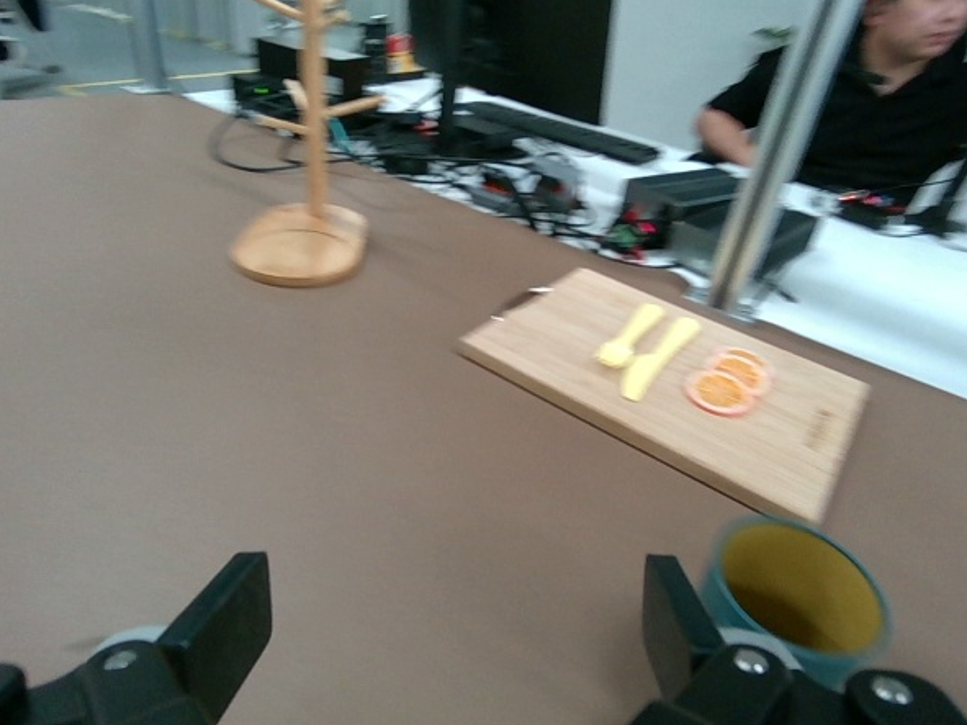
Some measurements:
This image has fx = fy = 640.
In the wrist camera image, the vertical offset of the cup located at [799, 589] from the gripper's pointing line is 0.085 meters down.
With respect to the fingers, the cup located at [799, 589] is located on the right.
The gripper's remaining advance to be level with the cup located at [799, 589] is 0.176 meters.
